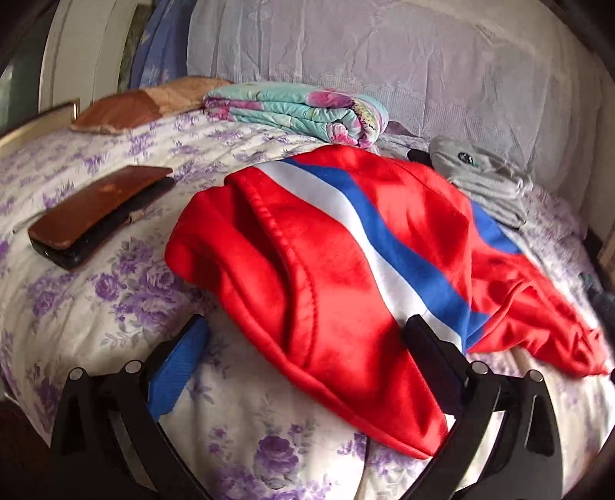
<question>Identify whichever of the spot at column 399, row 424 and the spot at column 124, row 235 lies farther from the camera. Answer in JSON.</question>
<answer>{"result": "spot at column 124, row 235"}</answer>
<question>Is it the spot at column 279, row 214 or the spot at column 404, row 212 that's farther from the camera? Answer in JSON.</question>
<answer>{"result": "spot at column 404, row 212"}</answer>
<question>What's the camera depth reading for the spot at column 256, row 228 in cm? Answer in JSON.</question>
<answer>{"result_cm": 9.8}</answer>
